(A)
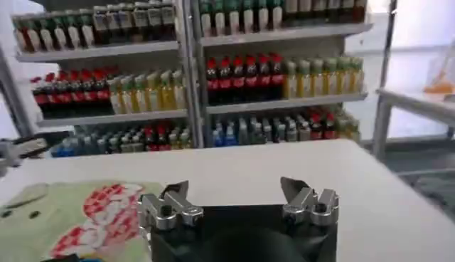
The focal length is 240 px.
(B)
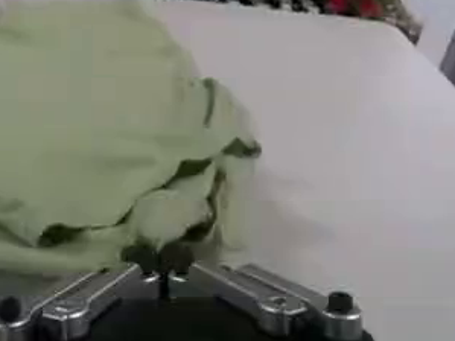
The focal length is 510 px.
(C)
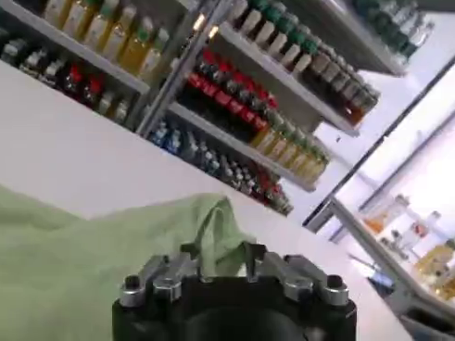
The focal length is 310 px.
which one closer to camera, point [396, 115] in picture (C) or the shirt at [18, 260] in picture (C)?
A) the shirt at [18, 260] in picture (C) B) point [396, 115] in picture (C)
A
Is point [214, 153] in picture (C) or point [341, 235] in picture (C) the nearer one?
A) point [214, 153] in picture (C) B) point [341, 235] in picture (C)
A
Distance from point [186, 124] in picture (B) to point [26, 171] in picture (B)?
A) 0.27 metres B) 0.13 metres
B
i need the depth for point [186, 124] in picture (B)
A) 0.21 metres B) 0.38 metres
B
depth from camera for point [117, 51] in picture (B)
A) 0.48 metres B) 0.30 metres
A
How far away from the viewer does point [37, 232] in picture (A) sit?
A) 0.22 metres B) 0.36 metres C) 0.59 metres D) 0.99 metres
B
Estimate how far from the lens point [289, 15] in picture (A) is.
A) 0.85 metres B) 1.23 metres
B
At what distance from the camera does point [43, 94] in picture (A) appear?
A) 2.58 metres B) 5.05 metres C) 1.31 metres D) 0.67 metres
C
